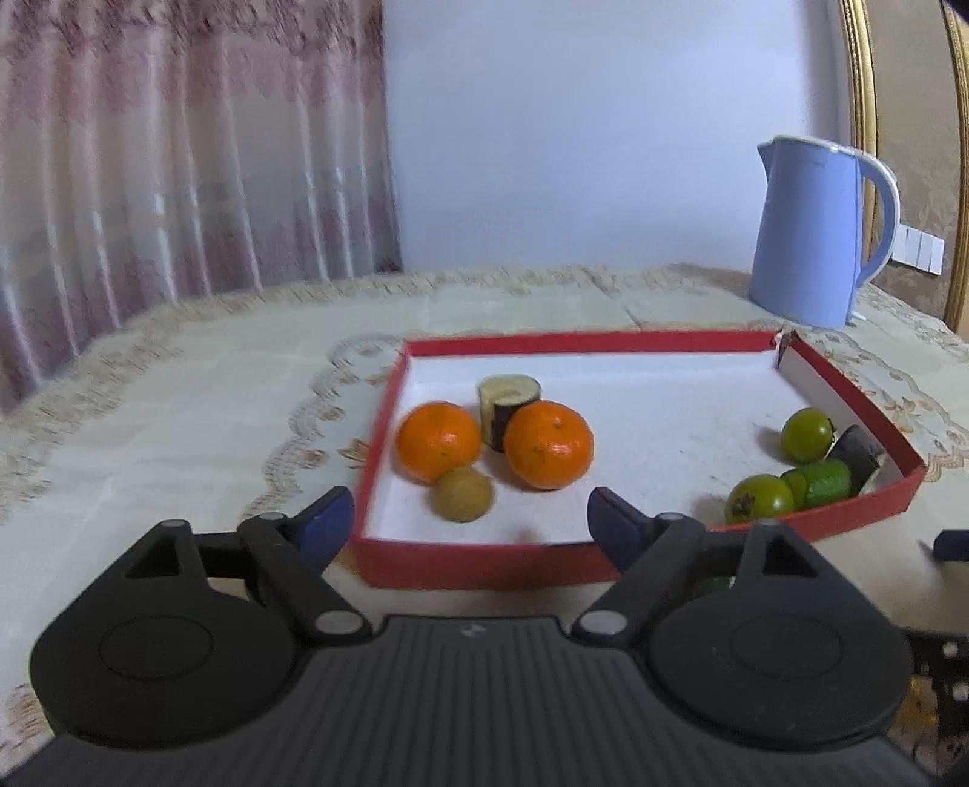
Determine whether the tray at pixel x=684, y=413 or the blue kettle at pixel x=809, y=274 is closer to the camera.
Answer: tray
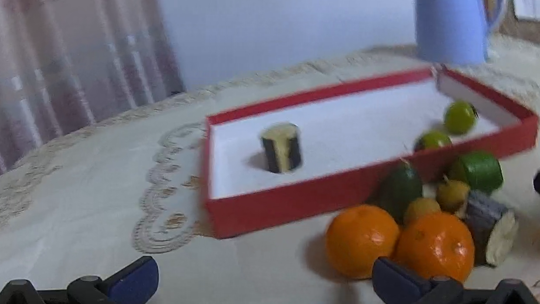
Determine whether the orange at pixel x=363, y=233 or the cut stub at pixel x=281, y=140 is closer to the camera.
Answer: orange
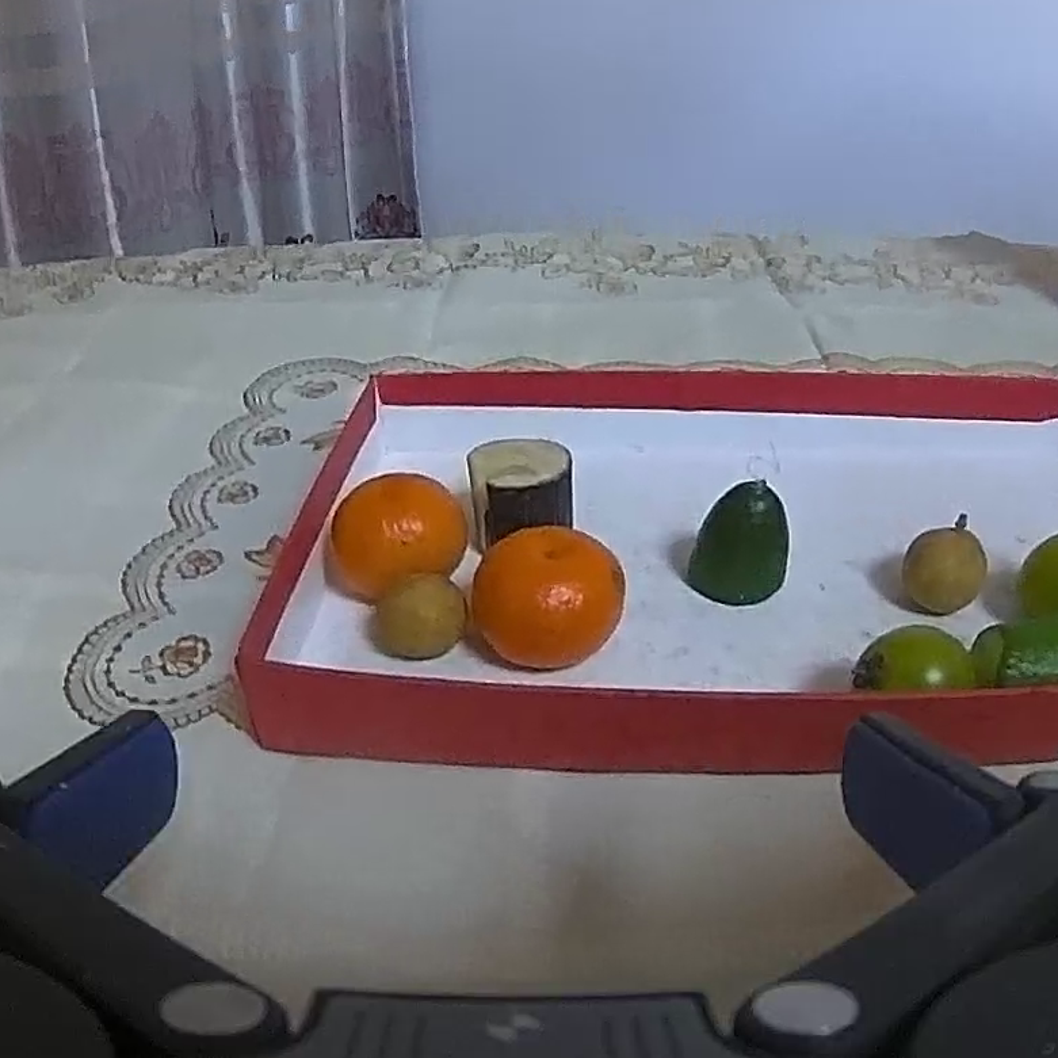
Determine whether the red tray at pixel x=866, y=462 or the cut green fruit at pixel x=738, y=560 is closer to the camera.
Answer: cut green fruit
